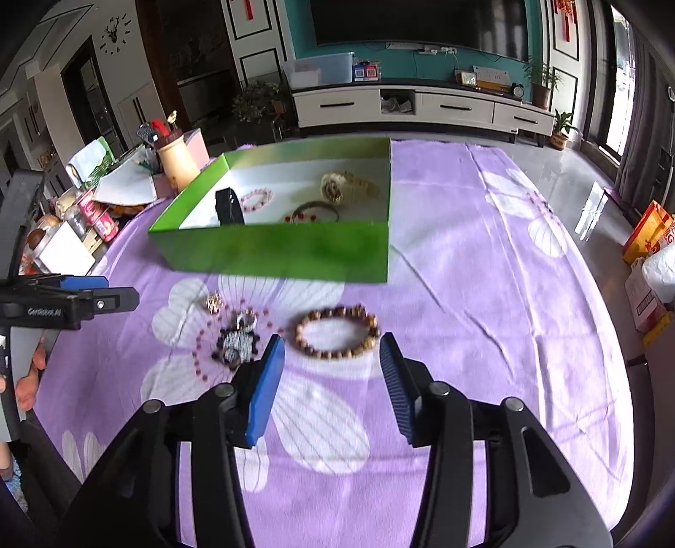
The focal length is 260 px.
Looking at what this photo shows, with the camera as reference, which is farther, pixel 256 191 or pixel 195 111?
pixel 195 111

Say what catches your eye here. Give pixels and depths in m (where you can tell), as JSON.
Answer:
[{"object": "brown bead bracelet", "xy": [336, 331]}, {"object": "brown cap", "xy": [169, 138], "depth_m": 0.363}, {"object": "green box", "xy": [274, 249], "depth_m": 0.236}, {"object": "small gold ring", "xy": [213, 302]}, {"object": "orange carton", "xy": [646, 232]}]

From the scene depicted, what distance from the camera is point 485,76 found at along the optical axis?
131.6 cm

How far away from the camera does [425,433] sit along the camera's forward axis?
64 millimetres

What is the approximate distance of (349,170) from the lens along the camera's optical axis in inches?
14.65

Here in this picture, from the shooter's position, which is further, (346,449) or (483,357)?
(483,357)

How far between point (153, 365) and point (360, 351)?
0.22 meters

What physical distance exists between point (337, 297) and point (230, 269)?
0.412 ft

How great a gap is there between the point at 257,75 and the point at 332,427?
2.33 m

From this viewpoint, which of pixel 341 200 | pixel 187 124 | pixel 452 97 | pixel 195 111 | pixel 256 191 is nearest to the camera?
pixel 341 200

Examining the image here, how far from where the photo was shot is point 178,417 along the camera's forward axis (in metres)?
0.06

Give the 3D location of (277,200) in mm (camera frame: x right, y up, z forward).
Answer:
(-85, 111, 376)

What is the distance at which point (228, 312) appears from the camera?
0.25m

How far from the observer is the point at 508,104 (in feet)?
4.10

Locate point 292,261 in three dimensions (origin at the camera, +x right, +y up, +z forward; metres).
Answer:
(-0.039, 0.012, 0.246)

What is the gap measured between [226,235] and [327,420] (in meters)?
0.19

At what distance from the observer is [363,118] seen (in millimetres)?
1595

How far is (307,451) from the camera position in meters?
0.16
